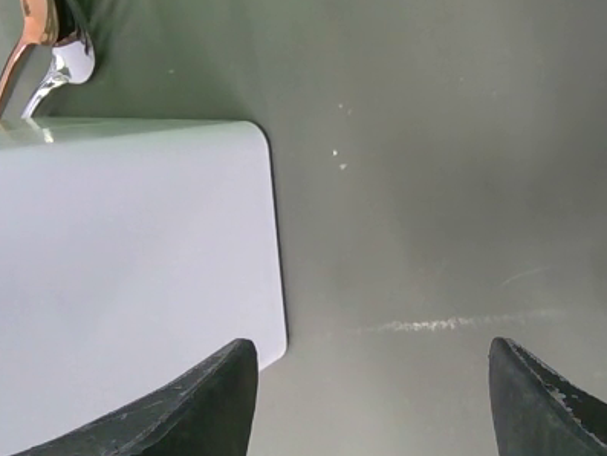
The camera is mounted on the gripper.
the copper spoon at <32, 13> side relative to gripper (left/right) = left
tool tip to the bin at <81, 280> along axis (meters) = 0.016
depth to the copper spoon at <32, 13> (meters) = 0.239
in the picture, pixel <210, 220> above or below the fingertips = above
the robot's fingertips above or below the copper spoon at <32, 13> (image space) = below
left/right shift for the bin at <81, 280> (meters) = left: 0.075
